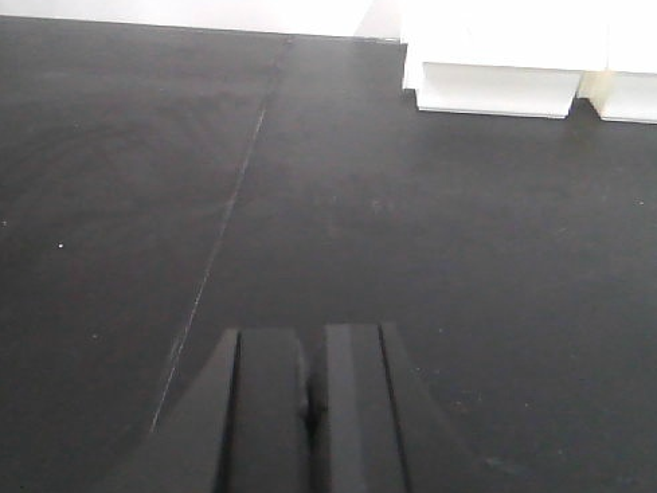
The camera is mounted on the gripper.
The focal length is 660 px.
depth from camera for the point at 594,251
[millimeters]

426mm

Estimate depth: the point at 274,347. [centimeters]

10.7cm

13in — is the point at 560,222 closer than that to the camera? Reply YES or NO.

NO

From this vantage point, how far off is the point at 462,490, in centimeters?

7.5cm

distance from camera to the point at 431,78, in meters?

0.568m

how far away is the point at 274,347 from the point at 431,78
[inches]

19.6in

